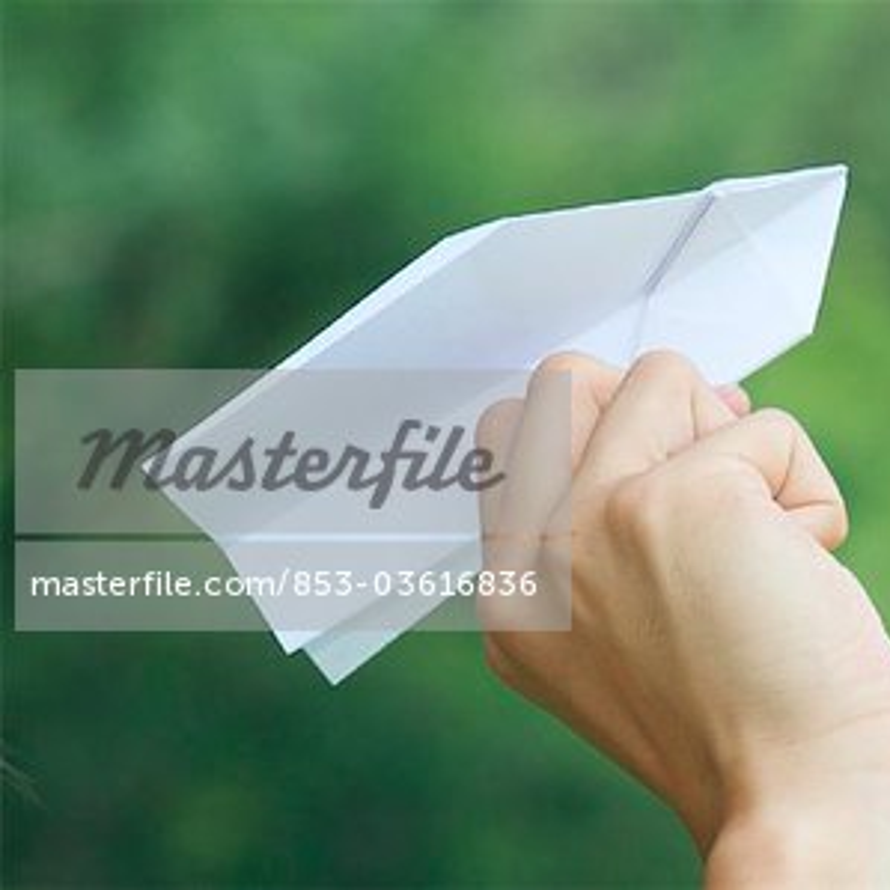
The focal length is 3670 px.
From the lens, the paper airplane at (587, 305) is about 88 cm away.
